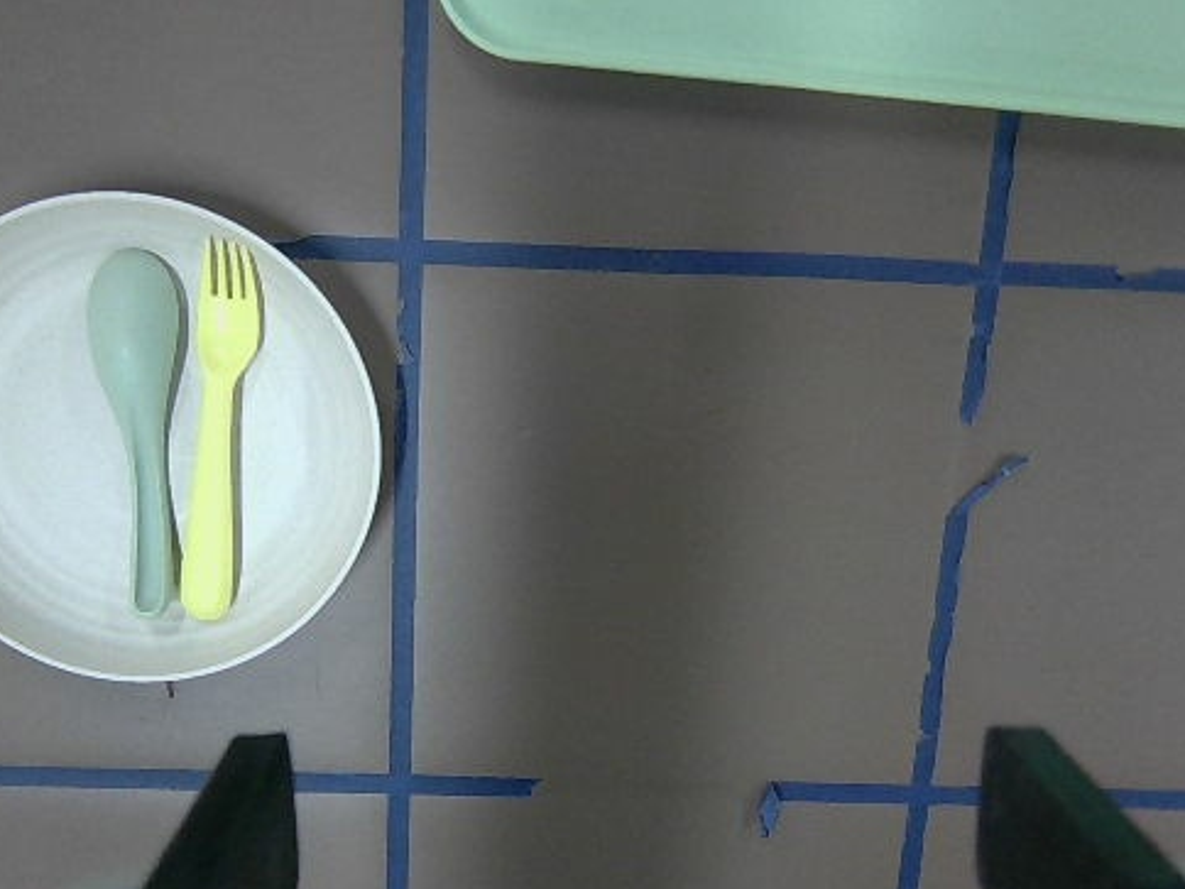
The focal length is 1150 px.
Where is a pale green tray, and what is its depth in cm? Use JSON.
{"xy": [1127, 8], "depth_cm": 44.5}
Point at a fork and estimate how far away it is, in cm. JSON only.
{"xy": [228, 282], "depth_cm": 45.2}
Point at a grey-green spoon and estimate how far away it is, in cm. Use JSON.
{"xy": [130, 307], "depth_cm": 44.8}
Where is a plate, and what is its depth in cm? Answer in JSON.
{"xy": [1, 449], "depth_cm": 47.2}
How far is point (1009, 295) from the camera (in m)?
0.473
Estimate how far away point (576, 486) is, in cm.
48.7
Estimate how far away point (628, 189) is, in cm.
45.8
